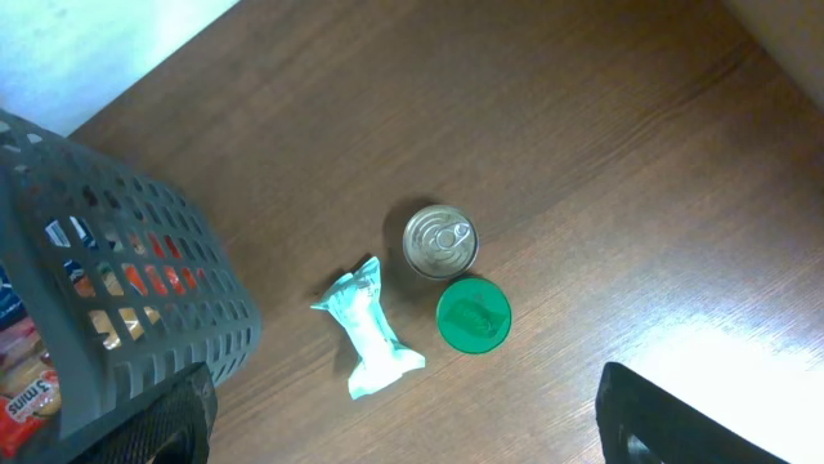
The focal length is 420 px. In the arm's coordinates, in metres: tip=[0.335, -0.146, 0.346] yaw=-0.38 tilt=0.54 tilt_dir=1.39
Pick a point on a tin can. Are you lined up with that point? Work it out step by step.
Tin can: at (439, 241)
Spot straight below the gripper: (446, 300)
Error right in the image ≈ -0.008 m
Error up in the image ≈ 0.055 m
Image right, in the arm's axes = (cos(yaw), sin(yaw)) = (cos(-0.38), sin(-0.38)) = (0.929, -0.371)
Image up, in the arm's axes = (-sin(yaw), cos(yaw)) = (0.371, 0.929)
Move = error right × image right + error up × image up = -0.008 × (0.929, -0.371) + 0.055 × (0.371, 0.929) = (0.013, 0.054) m
Target = tip + move = (0.335, -0.146) + (0.013, 0.054) = (0.348, -0.092) m
Distance to move = √(0.013² + 0.054²) = 0.056 m
Lined up (within 0.02 m)? 0.056 ≥ 0.02, so no
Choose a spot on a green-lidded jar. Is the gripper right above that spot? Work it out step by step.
Green-lidded jar: at (473, 316)
Spot straight below the gripper: (446, 300)
Error right in the image ≈ 0.023 m
Error up in the image ≈ -0.014 m
Image right, in the arm's axes = (cos(yaw), sin(yaw)) = (cos(-0.38), sin(-0.38)) = (0.929, -0.371)
Image up, in the arm's axes = (-sin(yaw), cos(yaw)) = (0.371, 0.929)
Move = error right × image right + error up × image up = 0.023 × (0.929, -0.371) + (-0.014) × (0.371, 0.929) = (0.016, -0.022) m
Target = tip + move = (0.335, -0.146) + (0.016, -0.022) = (0.351, -0.168) m
Distance to move = √(0.016² + (-0.022)²) = 0.027 m
Lined up (within 0.02 m)? 0.027 ≥ 0.02, so no
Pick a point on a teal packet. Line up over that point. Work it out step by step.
Teal packet: at (371, 331)
Spot straight below the gripper: (446, 300)
Error right in the image ≈ -0.076 m
Error up in the image ≈ -0.035 m
Image right, in the arm's axes = (cos(yaw), sin(yaw)) = (cos(-0.38), sin(-0.38)) = (0.929, -0.371)
Image up, in the arm's axes = (-sin(yaw), cos(yaw)) = (0.371, 0.929)
Move = error right × image right + error up × image up = -0.076 × (0.929, -0.371) + (-0.035) × (0.371, 0.929) = (-0.084, -0.004) m
Target = tip + move = (0.335, -0.146) + (-0.084, -0.004) = (0.251, -0.150) m
Distance to move = √((-0.084)² + (-0.004)²) = 0.084 m
Lined up to begin with (within 0.02 m)? 0.084 ≥ 0.02, so no
